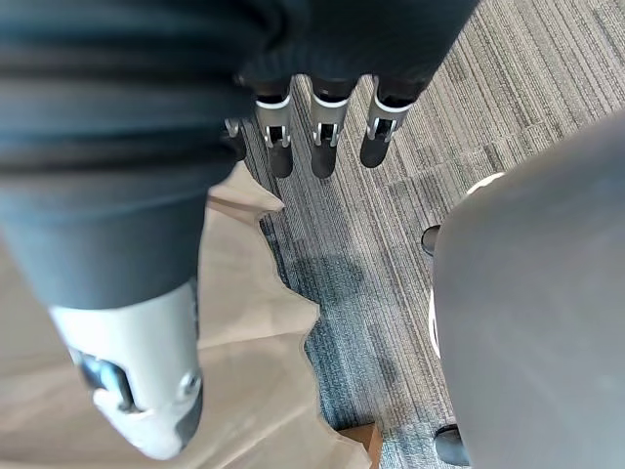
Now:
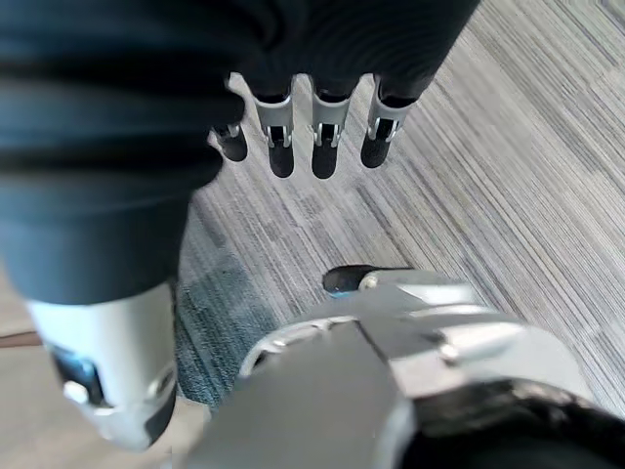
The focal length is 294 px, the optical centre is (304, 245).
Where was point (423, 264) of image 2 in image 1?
hidden
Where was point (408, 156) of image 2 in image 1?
[557, 118]
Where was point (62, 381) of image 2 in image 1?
on the gripper
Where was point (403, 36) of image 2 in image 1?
on the gripper
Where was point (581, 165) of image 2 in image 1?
out of view
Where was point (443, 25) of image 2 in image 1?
on the gripper
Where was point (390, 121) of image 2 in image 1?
on the gripper
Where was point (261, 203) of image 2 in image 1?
hidden
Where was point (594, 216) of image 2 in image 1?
out of view
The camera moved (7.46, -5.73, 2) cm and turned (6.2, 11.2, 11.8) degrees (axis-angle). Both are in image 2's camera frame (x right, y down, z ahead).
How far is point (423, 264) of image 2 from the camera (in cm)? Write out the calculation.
Same point in image 1: hidden, so can't triangulate
Depth by eye ≈ 53.5 cm
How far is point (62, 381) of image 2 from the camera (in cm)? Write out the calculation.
Same point in image 1: it moves with the camera, so can't triangulate
Depth by eye ≈ 6.8 cm
